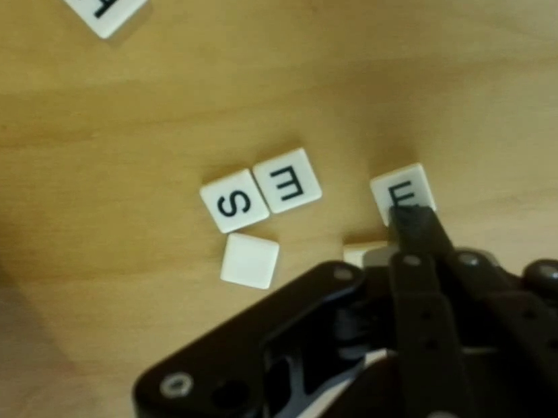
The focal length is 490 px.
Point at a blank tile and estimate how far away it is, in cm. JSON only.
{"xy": [250, 261], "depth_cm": 17.9}
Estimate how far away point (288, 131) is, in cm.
16.4
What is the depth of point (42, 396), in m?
0.211
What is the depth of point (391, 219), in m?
0.165
